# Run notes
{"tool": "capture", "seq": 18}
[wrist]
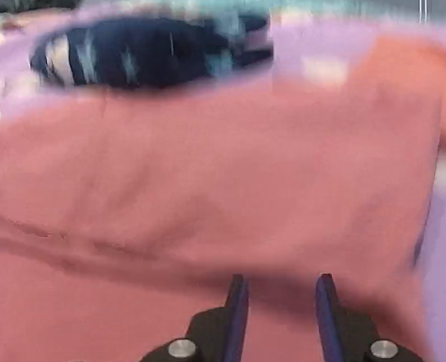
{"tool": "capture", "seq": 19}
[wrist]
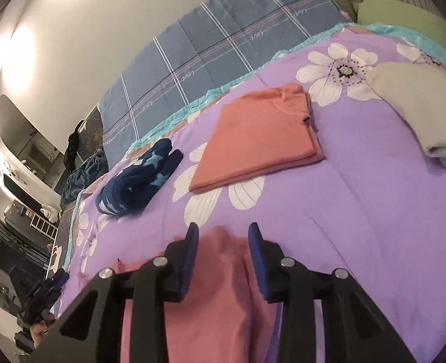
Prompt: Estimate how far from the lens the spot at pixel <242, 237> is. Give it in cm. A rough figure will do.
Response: 18 cm

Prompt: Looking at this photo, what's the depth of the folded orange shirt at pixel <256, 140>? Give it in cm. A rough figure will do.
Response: 26 cm

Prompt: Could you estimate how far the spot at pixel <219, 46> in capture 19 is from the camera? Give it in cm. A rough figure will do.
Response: 67 cm

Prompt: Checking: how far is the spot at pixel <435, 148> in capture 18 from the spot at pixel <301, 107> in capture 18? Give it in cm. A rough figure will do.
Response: 11 cm

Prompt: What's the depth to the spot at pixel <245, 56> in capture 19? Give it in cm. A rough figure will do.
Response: 65 cm

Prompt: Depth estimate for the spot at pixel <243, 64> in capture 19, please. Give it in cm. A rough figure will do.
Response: 66 cm

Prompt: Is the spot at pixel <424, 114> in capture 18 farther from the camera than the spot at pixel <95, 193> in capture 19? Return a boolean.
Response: false

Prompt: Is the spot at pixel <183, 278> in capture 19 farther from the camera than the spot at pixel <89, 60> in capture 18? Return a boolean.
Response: false

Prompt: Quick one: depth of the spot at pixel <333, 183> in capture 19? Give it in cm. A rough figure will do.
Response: 16 cm

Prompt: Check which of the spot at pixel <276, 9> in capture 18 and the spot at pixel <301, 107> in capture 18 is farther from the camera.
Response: the spot at pixel <276, 9> in capture 18

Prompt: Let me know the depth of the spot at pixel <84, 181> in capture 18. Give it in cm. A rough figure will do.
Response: 25 cm

